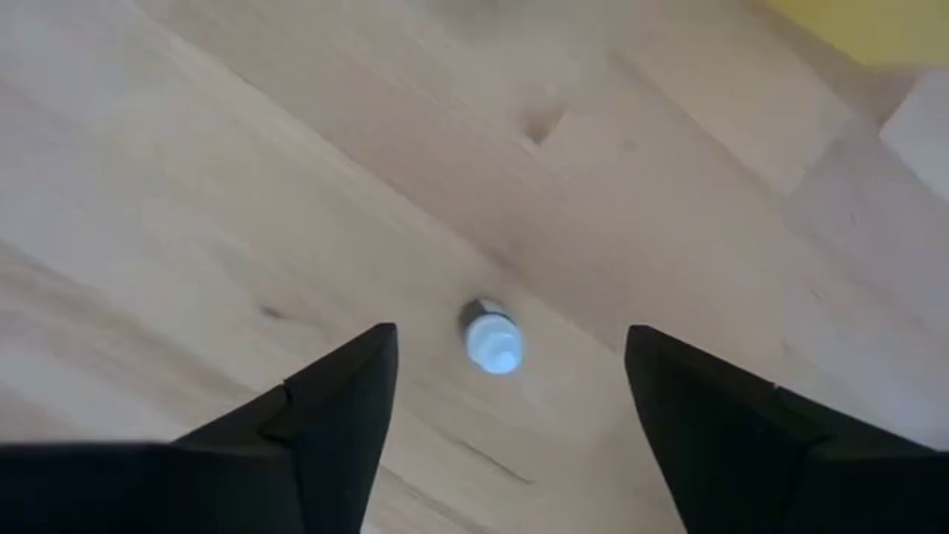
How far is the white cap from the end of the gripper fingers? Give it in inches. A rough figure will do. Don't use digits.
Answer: two inches
